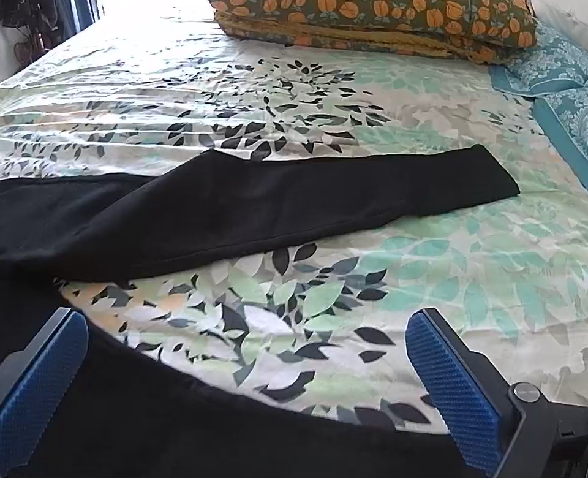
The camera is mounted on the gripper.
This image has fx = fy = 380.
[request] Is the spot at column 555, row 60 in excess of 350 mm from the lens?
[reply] yes
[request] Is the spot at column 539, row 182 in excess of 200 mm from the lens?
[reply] yes
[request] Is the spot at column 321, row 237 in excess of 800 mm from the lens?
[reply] no
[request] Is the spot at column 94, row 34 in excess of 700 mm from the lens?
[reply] yes
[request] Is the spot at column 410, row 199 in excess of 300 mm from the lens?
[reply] yes
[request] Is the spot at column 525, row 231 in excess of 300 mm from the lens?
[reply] yes
